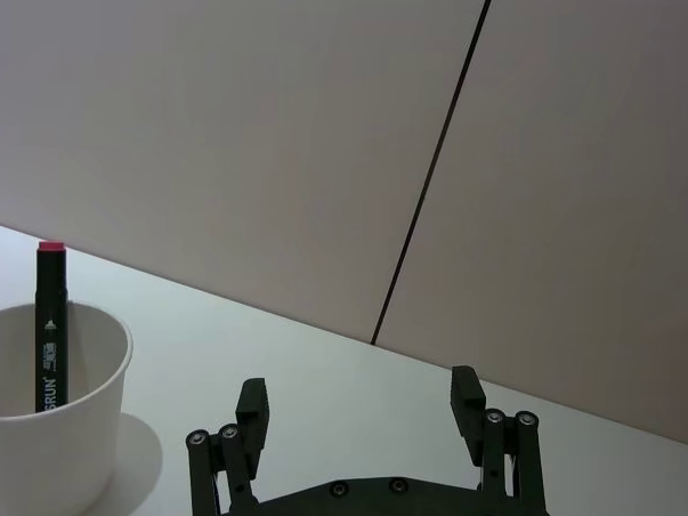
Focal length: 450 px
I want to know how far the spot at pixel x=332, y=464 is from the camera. Roughly 14.2 in.
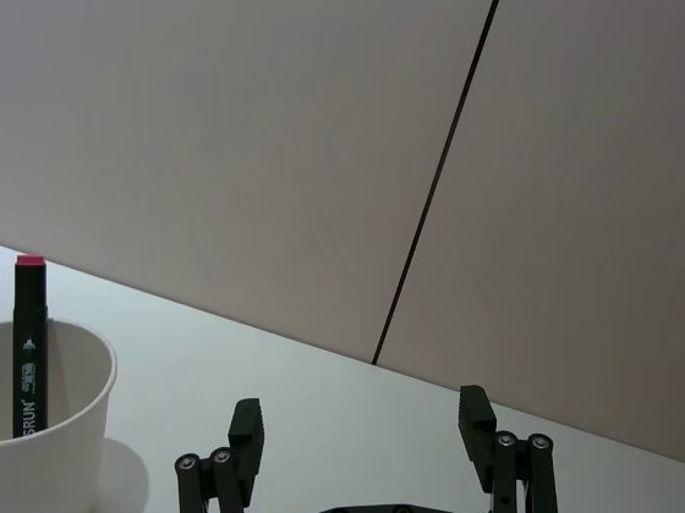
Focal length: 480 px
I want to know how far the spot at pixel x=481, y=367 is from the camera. Roughly 18.3 in.
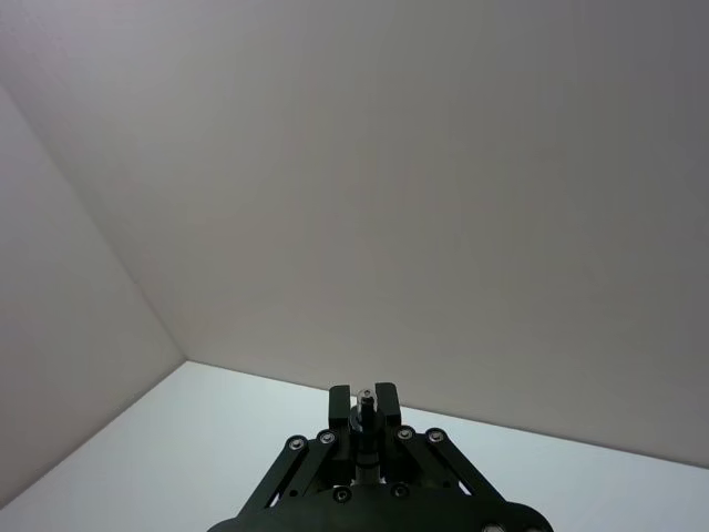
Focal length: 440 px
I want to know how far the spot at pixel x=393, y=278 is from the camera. Roughly 17.8 in.
